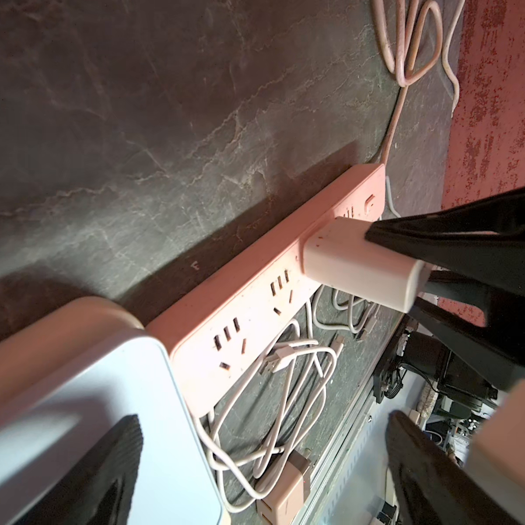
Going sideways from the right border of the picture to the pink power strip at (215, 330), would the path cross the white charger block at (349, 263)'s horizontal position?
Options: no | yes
yes

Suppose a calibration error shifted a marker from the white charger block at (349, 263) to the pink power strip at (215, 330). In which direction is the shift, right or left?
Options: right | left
left

